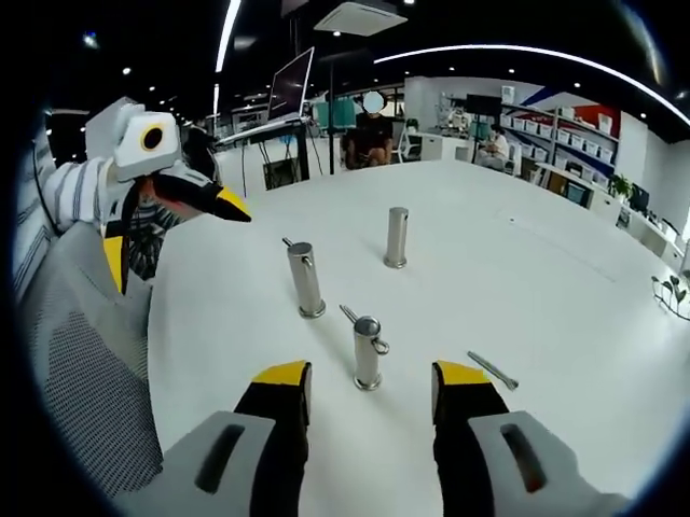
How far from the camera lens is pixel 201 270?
25.4cm

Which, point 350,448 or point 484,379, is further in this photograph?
point 350,448

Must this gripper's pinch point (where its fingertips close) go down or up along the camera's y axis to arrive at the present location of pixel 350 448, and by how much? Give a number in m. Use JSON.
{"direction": "down", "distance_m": 0.050}

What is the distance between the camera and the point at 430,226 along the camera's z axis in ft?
1.11

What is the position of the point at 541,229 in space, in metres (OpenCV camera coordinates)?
(0.362, -0.067, 0.345)

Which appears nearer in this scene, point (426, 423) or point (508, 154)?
point (426, 423)

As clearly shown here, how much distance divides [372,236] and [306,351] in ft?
0.63

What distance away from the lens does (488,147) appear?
3.09 metres

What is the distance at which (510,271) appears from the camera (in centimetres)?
24.1

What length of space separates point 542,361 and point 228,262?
370mm

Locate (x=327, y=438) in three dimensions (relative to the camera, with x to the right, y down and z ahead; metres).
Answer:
(-0.020, 0.109, 0.110)

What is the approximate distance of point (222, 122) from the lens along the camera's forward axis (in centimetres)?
353.3

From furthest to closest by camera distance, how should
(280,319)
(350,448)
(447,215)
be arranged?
(447,215), (280,319), (350,448)

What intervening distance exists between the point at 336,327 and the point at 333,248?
0.419 feet

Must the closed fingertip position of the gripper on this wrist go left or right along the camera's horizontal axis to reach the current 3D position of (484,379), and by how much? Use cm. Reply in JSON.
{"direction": "right", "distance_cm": 5.1}

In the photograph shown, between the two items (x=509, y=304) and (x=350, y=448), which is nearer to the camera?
(x=350, y=448)

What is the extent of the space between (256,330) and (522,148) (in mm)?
5512

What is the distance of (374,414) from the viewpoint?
0.409 ft

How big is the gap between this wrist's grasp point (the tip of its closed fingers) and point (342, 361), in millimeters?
40

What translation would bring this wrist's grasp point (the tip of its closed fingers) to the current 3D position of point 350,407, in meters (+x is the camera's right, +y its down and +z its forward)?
(-0.010, 0.033, 0.004)

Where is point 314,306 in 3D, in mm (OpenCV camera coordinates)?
(-39, 37, 192)

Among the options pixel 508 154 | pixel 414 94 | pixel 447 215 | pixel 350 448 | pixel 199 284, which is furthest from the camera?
pixel 414 94

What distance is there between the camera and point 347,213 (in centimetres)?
38.3

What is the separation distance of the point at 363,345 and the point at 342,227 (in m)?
0.25

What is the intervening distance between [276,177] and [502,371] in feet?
8.48

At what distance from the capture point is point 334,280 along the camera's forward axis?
0.779 ft

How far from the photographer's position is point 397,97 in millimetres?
4798
